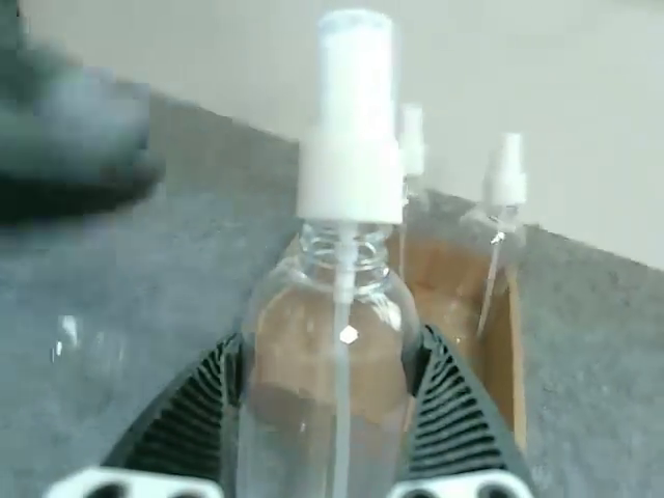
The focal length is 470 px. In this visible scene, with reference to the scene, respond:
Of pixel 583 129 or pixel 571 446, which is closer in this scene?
pixel 571 446

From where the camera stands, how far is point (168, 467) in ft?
0.251

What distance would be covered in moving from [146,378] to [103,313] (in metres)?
0.062

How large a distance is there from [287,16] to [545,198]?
1.006ft

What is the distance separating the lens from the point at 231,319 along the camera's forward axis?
314 millimetres

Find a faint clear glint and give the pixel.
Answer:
(73, 349)

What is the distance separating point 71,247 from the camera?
0.346 meters

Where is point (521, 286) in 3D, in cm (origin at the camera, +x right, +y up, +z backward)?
(14.5, -3.0, -38.2)

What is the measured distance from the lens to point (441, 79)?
16.90 inches

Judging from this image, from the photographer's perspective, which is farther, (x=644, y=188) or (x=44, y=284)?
(x=644, y=188)

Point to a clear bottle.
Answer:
[332,342]

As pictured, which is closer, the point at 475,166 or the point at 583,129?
the point at 583,129

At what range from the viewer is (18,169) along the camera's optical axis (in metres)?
0.116

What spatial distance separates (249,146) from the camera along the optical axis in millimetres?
508

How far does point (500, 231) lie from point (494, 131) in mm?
194

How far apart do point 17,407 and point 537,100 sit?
0.429 m

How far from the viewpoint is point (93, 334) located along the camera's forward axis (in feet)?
0.951

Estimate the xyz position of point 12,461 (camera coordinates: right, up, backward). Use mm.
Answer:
(-161, -103, -226)

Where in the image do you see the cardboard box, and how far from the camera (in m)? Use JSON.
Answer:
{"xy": [508, 342], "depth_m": 0.285}

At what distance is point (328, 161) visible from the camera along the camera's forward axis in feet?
0.303
